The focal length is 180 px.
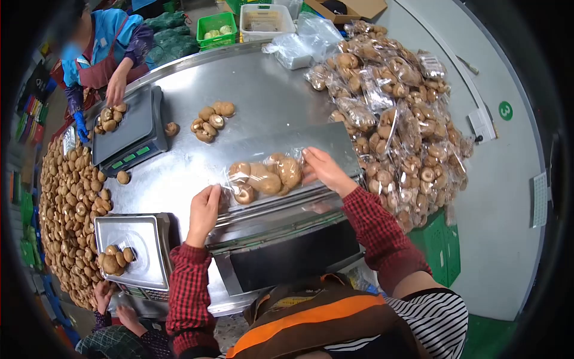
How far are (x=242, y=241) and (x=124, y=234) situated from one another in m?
0.427

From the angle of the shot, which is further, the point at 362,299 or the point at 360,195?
the point at 360,195

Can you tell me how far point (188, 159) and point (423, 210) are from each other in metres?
0.846

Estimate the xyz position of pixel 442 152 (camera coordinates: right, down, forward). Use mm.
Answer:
(523, -70, 442)

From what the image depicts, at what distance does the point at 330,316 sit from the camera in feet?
0.613

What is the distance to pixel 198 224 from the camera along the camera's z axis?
330 millimetres

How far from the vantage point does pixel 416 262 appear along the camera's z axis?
0.245 meters

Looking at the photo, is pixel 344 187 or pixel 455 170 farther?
pixel 455 170

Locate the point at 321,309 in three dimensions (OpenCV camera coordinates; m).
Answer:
(0.052, 0.199, 0.210)

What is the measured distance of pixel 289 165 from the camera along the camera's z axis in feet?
1.317

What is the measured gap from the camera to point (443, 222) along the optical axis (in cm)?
77.8

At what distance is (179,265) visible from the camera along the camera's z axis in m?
0.281

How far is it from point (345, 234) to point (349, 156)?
32.4 cm

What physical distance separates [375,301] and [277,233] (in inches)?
12.17

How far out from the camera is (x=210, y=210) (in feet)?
1.171

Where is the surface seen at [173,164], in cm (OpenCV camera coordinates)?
(-41.9, -3.5, 59.5)

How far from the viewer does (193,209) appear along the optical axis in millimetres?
354

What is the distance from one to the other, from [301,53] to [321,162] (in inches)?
22.55

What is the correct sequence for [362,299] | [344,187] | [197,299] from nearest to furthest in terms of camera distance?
1. [362,299]
2. [197,299]
3. [344,187]

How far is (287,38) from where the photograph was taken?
71.9 cm

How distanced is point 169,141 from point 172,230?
1.100ft

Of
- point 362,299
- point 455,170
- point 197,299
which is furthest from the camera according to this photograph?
point 455,170
